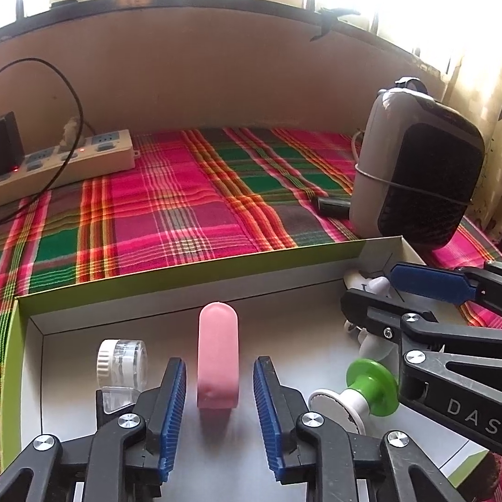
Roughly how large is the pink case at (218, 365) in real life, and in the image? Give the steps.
True size ≈ 4.8 cm
Opposite edges: (218, 302), (218, 408)
Size in the image = 408 − 302 = 106 px
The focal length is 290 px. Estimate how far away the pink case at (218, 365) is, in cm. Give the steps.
Depth = focal length × true size ÷ size in the image = 290 × 4.8 ÷ 106 = 13.1 cm
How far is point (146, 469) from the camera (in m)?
0.065
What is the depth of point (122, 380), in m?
0.106
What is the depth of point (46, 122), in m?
0.285
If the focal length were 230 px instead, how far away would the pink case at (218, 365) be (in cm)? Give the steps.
Depth = focal length × true size ÷ size in the image = 230 × 4.8 ÷ 106 = 10.4 cm
